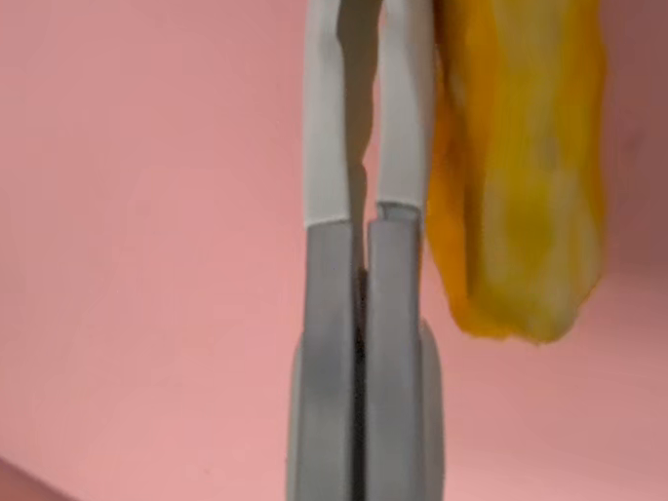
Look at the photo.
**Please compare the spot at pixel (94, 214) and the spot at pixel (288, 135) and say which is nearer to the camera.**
The spot at pixel (288, 135) is closer to the camera.

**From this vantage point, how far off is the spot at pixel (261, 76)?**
Roughly 17.3 centimeters.

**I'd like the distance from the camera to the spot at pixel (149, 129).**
The spot at pixel (149, 129) sits about 18.9 centimeters away.

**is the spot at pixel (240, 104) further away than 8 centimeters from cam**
Yes.

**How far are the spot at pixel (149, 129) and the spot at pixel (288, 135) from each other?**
4.3 centimeters

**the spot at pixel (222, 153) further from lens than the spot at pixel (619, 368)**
Yes.

